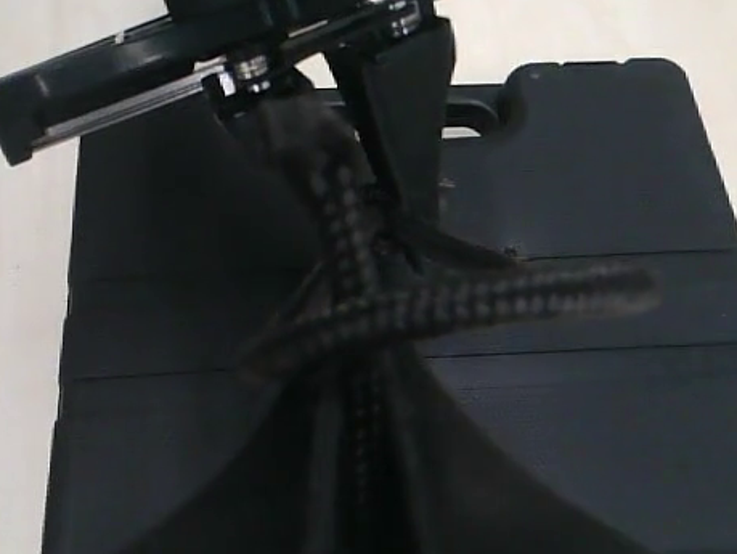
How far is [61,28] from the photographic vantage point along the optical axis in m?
0.415

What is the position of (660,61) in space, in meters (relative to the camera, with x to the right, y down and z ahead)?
(0.132, -0.098, 0.362)

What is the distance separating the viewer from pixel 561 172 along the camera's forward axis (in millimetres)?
332

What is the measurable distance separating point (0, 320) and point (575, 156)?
0.852 feet

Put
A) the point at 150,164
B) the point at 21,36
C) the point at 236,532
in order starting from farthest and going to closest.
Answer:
1. the point at 21,36
2. the point at 150,164
3. the point at 236,532

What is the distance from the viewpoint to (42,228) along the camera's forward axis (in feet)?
1.200

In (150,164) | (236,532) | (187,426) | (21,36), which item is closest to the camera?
(236,532)

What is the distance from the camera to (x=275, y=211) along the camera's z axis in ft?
1.028

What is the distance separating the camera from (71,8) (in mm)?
421

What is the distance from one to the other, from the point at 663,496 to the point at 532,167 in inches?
5.25

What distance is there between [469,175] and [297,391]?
0.240 metres

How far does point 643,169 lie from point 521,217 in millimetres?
59

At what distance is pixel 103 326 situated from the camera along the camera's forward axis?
288mm

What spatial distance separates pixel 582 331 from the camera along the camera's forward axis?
304mm

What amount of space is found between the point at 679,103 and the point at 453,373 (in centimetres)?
16.4

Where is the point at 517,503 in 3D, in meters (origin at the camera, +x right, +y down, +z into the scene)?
(0.014, 0.020, 0.075)

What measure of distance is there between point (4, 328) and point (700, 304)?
28.9cm

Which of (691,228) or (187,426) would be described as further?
(691,228)

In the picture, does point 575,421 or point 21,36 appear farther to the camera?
point 21,36

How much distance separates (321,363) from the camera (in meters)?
0.106

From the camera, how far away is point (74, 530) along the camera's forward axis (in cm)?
26.0

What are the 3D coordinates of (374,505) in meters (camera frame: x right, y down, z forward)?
(0.001, 0.030, 0.108)
